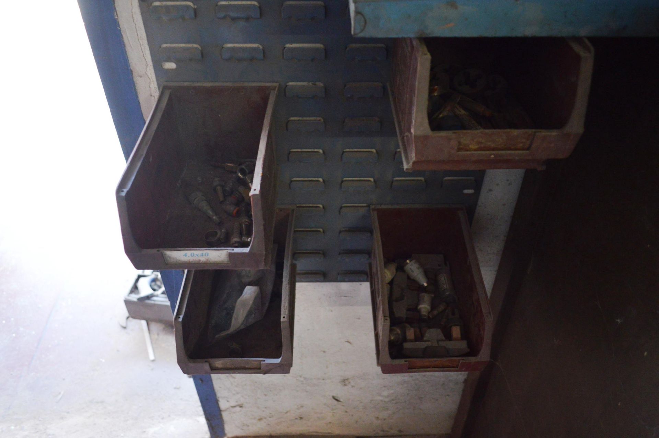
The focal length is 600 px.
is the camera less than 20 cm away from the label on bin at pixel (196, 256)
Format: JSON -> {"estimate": false}
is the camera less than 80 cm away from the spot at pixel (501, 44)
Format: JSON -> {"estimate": true}
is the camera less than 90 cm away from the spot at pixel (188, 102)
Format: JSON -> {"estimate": true}
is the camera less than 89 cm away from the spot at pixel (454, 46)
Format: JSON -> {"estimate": true}
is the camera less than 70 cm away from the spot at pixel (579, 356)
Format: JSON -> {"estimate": true}
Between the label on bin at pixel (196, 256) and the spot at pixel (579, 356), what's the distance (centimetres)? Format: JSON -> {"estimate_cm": 34.2}
